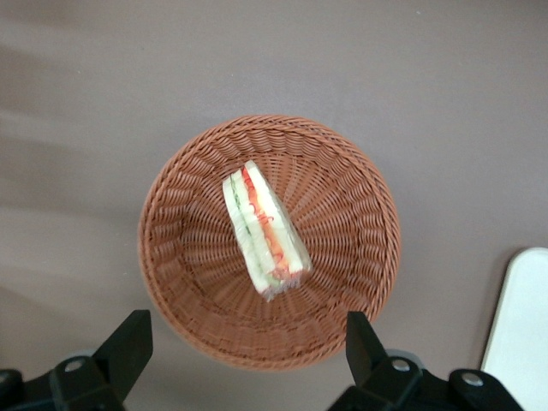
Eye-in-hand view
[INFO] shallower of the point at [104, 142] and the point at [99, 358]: the point at [99, 358]
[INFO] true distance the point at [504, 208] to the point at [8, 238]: 63.4 cm
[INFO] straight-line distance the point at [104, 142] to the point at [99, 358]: 35.6 cm
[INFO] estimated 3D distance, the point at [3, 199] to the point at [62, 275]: 11.8 cm
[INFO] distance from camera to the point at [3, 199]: 41.4 cm
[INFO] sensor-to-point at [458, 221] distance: 42.4 cm
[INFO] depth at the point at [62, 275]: 42.7 cm
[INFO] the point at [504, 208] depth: 42.3 cm
